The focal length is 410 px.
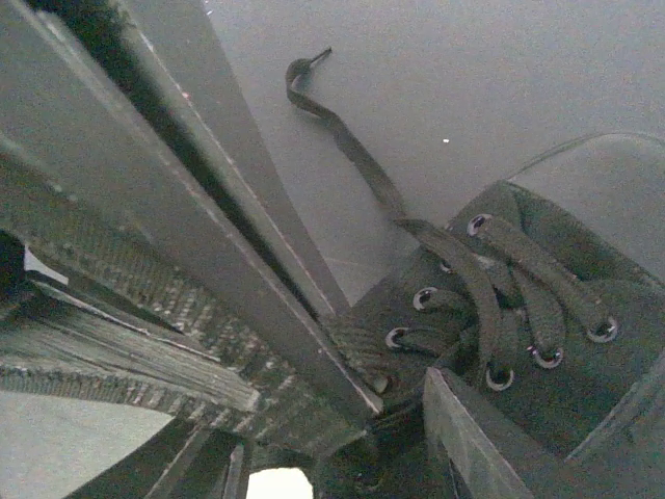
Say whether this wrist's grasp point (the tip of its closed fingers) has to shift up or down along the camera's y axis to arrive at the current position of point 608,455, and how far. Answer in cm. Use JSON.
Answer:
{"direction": "down", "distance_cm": 3.3}

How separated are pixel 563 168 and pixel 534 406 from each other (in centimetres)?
7.9

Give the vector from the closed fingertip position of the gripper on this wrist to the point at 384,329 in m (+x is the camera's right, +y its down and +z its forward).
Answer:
(0.014, -0.010, 0.028)

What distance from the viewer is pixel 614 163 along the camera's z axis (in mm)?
131

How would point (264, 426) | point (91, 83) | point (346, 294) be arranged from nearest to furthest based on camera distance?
point (91, 83), point (264, 426), point (346, 294)

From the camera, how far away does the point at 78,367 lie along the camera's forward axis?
61 mm

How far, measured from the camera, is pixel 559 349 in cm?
11.5

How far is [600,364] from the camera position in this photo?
11.4cm

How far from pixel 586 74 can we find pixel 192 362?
0.24 meters

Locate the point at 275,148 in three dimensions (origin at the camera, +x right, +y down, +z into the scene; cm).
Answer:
(-3.1, -6.2, 24.4)

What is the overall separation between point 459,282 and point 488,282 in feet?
0.04

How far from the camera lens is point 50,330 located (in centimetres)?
6.5

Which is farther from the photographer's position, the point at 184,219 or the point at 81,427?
the point at 81,427

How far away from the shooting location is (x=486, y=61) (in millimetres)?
231

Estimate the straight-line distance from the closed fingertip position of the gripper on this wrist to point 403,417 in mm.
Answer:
17

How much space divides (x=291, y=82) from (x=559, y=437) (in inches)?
9.59

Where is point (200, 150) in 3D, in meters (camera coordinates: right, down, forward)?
(-0.016, -0.013, 0.051)

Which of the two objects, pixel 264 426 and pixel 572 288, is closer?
pixel 264 426

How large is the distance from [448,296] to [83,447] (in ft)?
0.58

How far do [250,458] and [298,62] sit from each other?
261 millimetres

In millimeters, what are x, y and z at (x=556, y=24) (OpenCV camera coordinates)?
(131, -130, 230)

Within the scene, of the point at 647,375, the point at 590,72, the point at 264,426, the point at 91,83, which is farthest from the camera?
the point at 590,72

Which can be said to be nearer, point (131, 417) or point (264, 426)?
point (264, 426)

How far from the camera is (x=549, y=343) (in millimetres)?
114

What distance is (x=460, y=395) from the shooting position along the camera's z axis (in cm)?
7.7

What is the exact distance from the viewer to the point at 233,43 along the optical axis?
1.027 ft

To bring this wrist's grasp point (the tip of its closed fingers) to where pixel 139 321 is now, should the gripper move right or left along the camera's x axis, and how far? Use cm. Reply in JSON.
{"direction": "left", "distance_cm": 3.6}
